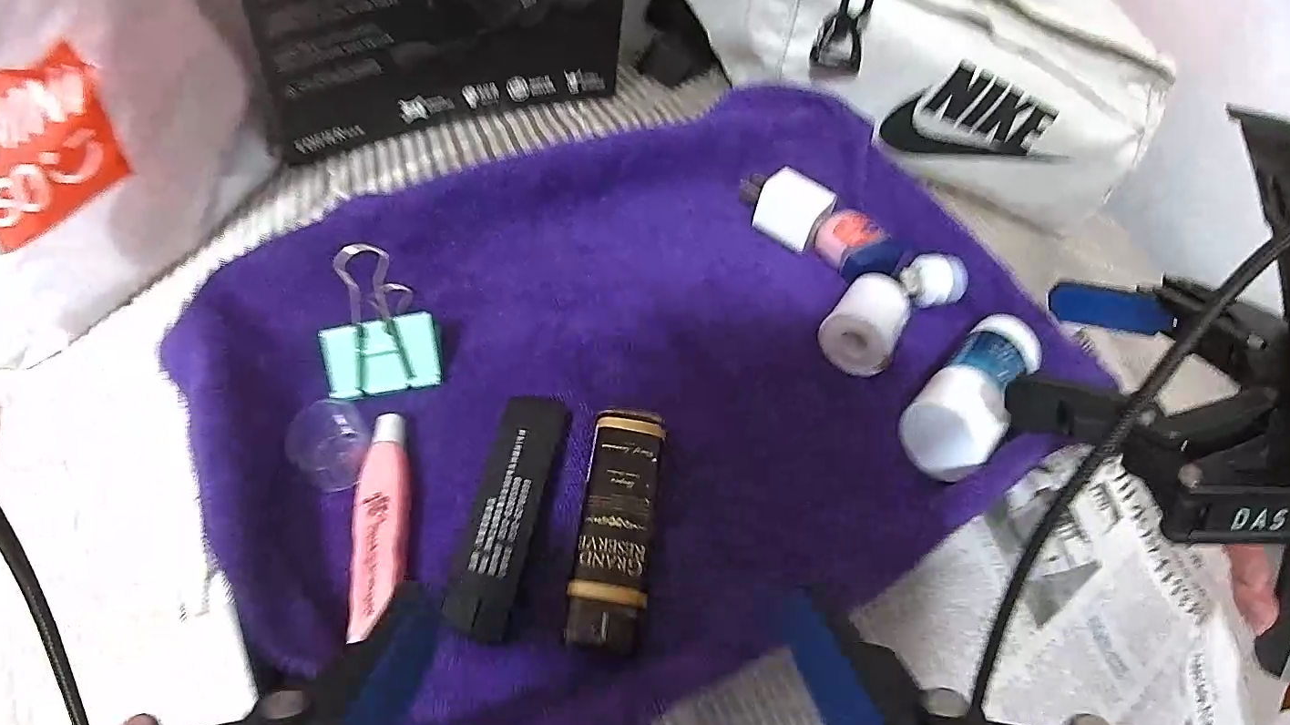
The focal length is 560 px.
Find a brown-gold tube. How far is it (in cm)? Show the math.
Pixel: (619, 511)
Opposite edges: (580, 527), (654, 535)
Apparent span = sqrt((654 - 580)^2 + (535 - 527)^2) = 74 px
Real span: about 2.2 cm
Distance = focal length * real span / apparent span = 560 * 2.2 / 74 = 16.6 cm
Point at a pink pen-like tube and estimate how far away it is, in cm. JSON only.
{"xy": [382, 499], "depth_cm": 16.1}
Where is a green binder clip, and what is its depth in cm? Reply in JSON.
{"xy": [386, 355], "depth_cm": 18.5}
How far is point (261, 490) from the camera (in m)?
0.15
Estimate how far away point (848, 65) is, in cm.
23.6
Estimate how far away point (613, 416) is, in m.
0.18
